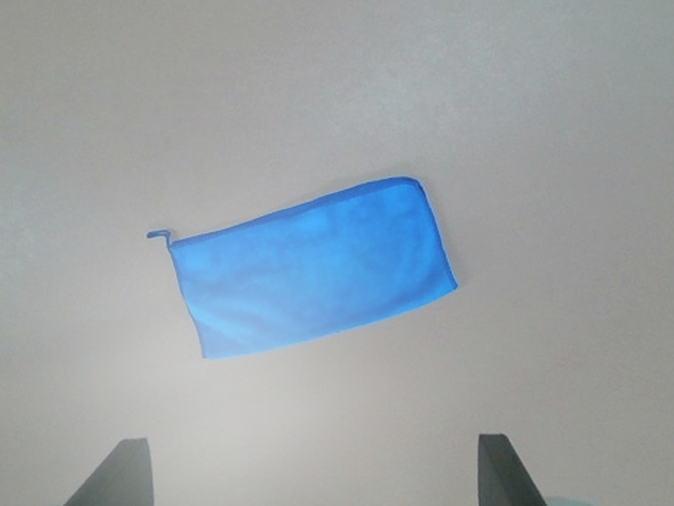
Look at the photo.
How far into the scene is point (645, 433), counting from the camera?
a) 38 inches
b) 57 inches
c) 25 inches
c
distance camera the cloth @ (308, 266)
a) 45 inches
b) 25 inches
b
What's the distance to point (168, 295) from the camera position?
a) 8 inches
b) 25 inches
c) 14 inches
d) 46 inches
b
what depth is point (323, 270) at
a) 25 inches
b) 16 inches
a
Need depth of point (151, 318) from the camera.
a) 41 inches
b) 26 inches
b
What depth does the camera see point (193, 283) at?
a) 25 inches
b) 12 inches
a
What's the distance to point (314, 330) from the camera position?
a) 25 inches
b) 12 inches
a
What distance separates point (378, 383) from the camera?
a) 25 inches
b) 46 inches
a
